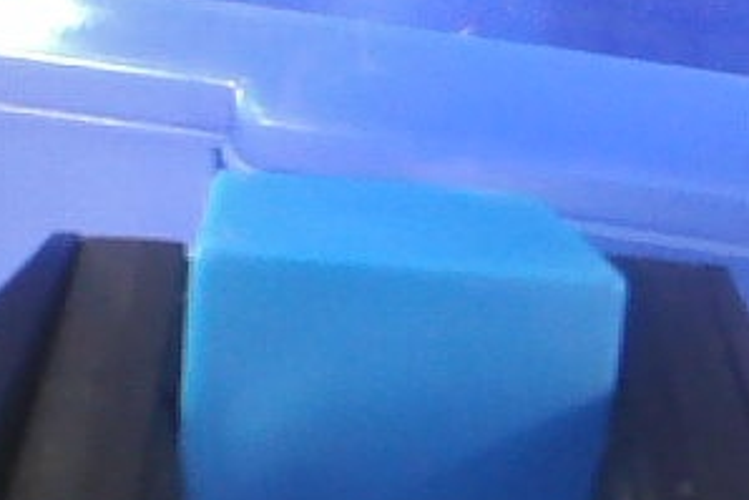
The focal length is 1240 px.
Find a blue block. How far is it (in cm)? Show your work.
Position in the image: (405, 345)
Edge pixels: (184, 416), (600, 441)
Span in pixels = sqrt((600 - 184)^2 + (441 - 416)^2) = 417 px
Actual span ≈ 3.3 cm
Distance from the camera = focal length * actual span / span in pixels = 1240 * 3.3 / 417 = 9.8 cm
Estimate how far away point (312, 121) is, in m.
0.18
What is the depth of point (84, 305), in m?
0.10
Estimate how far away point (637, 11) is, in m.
0.42
